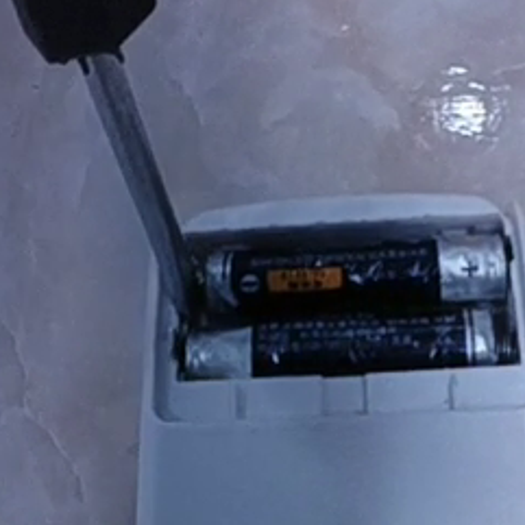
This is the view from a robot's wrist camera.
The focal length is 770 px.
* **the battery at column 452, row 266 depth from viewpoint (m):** 0.105
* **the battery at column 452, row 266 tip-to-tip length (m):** 0.042
